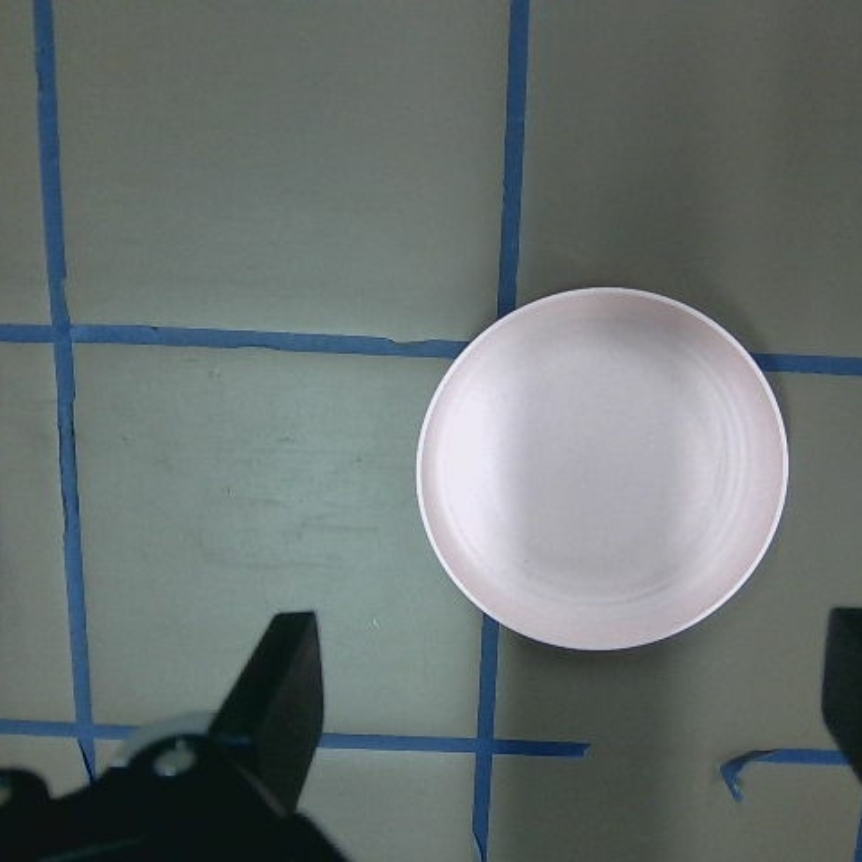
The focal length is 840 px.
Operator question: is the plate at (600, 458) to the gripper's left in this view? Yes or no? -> no
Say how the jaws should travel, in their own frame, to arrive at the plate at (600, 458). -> 3.2 centimeters to the right, 4.2 centimeters down, 30.5 centimeters forward
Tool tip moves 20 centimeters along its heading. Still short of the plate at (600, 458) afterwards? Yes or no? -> yes
